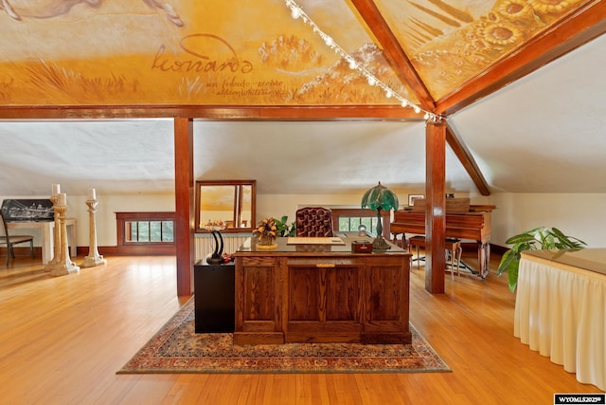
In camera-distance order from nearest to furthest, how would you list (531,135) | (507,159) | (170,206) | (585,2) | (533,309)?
(585,2), (533,309), (531,135), (507,159), (170,206)

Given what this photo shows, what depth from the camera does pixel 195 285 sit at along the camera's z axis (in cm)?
303

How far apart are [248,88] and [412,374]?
11.5 feet

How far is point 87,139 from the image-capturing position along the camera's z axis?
5043 mm

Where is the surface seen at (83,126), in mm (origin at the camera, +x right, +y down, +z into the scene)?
(-3354, -1159, 4746)

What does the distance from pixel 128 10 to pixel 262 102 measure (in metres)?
1.67

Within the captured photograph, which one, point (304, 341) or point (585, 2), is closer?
point (585, 2)

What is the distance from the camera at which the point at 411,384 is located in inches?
88.2

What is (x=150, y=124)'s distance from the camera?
186 inches

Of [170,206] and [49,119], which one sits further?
[170,206]

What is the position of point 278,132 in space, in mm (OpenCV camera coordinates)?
(-383, -1111, 4918)

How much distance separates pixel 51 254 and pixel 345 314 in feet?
19.2

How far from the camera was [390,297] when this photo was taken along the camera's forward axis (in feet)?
9.26

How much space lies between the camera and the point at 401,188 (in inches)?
263

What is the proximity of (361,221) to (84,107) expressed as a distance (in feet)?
17.6

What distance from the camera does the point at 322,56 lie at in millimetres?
3582

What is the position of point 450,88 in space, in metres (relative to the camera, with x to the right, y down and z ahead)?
(1.75, -1.35, 3.68)

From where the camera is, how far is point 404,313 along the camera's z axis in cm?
283

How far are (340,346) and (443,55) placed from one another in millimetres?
3044

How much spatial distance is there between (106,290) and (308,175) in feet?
12.4

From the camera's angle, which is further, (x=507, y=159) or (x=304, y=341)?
(x=507, y=159)

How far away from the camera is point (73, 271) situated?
5.36m

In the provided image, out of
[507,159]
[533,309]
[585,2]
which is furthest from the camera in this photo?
[507,159]
